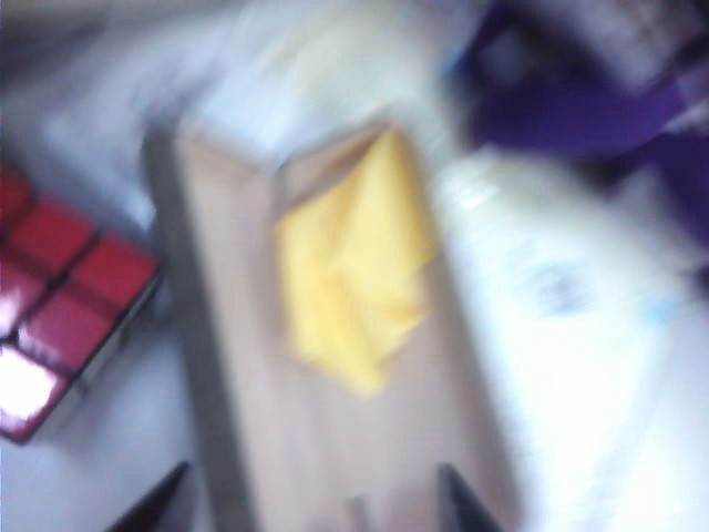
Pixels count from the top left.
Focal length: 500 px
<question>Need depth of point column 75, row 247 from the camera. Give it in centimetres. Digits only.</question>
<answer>13.9</answer>
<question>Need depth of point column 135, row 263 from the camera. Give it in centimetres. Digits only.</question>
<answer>14.4</answer>
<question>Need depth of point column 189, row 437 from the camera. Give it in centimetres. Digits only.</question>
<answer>18.6</answer>
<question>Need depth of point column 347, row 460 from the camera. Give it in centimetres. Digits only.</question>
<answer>20.5</answer>
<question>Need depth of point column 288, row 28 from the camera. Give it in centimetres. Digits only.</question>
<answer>25.1</answer>
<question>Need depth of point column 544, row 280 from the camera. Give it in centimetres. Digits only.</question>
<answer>26.3</answer>
